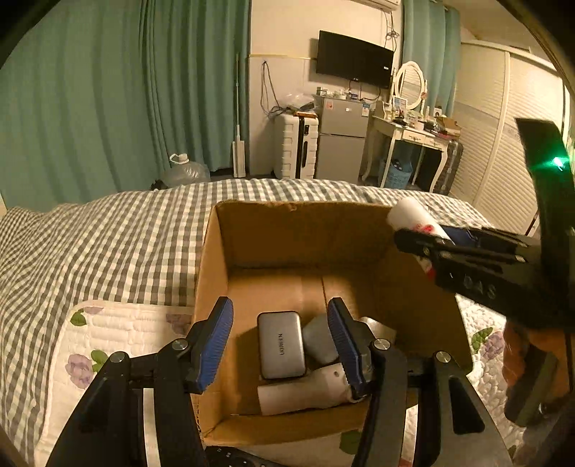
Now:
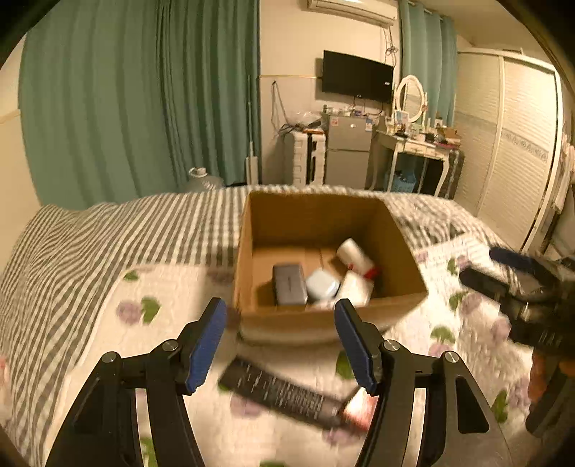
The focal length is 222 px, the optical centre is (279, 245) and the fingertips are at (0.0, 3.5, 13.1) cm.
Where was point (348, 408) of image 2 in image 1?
out of view
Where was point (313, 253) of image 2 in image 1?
[313, 284]
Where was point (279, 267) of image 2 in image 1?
[265, 314]
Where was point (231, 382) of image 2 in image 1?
out of view
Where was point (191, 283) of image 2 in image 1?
[146, 332]
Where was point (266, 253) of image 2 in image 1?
[246, 285]
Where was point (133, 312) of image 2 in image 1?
[85, 371]
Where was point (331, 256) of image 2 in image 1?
[337, 288]
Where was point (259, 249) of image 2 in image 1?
[237, 277]
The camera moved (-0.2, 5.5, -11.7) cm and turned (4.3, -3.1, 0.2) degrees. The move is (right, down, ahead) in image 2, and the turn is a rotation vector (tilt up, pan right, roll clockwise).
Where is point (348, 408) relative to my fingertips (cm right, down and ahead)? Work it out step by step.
In image 1: out of view, so can't triangulate
Estimated depth ~ 19.5 cm
Right of the camera ~ 8.0 cm
Down from the camera ~ 18.8 cm
Offset = (right, down, depth) - fingertips = (8.0, 18.8, 19.5) - (0.0, 3.5, 13.1) = (8.0, 15.3, 6.4) cm
If I closed now, would that point be between the fingertips? no
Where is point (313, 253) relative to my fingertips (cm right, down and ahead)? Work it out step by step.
In image 1: (313, 284)
Lens distortion: small
Corrected for the turn = (313, 284) rotated by (-4.3, 3.1, -0.2) degrees = (326, 302)
Disparity in y = 302 - 253 = 49 px
Pixels from centre = 302 - 245 = 57 px
Depth = (focal length * move down - pixels from centre * move ahead) / disparity = (222 * 5.5 - 57 * (-11.7)) / 49 = (1221 - (-666.9)) / 49 = 1887.9 / 49 = 38.5 cm
Right of the camera ~ 6.1 cm
Down from the camera ~ 1.4 cm
Offset = (right, down, depth) - fingertips = (6.1, 1.4, 38.5) - (0.0, 3.5, 13.1) = (6.1, -2.1, 25.4) cm
If I closed now, would that point be between the fingertips? no
